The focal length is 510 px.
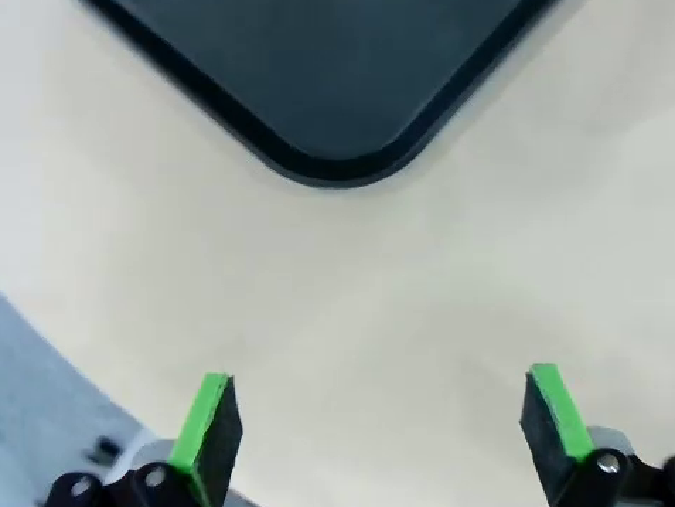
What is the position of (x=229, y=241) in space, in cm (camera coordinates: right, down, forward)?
(-6.4, -0.7, 29.9)

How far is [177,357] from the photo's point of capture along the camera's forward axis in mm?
328

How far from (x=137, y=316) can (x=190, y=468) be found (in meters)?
0.247

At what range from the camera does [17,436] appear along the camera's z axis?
5.291 feet

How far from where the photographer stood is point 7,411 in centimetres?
157.1

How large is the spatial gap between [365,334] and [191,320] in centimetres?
11.1

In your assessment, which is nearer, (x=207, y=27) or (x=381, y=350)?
(x=207, y=27)

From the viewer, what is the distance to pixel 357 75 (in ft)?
0.854

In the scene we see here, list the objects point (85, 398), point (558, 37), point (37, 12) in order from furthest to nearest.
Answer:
point (85, 398) → point (37, 12) → point (558, 37)

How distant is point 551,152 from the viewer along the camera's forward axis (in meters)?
0.261

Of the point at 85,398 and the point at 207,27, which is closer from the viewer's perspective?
the point at 207,27

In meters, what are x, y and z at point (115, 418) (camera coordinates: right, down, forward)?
(-0.705, 0.516, 1.458)

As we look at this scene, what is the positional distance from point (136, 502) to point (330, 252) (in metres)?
0.211

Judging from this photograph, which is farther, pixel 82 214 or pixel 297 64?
pixel 82 214

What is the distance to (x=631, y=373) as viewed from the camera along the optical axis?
293 millimetres

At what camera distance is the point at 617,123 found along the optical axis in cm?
25.1

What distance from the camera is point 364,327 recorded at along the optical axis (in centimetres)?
30.5

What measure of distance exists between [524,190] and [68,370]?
61.21 inches

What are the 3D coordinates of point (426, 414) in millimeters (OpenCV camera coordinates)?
(56, 104, 318)

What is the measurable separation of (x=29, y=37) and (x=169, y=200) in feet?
0.505

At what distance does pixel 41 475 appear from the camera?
5.489ft

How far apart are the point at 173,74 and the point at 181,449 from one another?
21.8cm

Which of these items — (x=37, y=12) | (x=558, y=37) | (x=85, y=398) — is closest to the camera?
(x=558, y=37)
